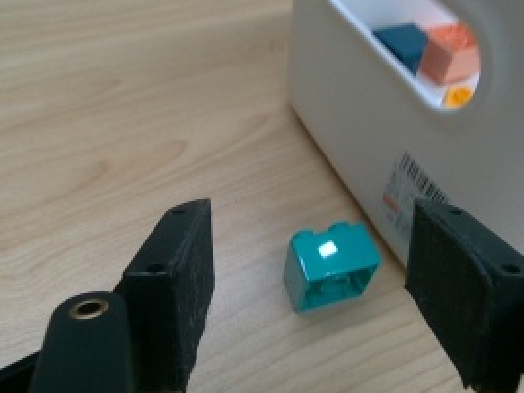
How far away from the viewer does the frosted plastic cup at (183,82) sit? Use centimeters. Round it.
not visible
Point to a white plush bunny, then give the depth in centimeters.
not found
Is the breadth of the small teal brick at (331,268) smaller than 2.3 cm? (Y/N)
N
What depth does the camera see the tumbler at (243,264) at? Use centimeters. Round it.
tumbler not visible
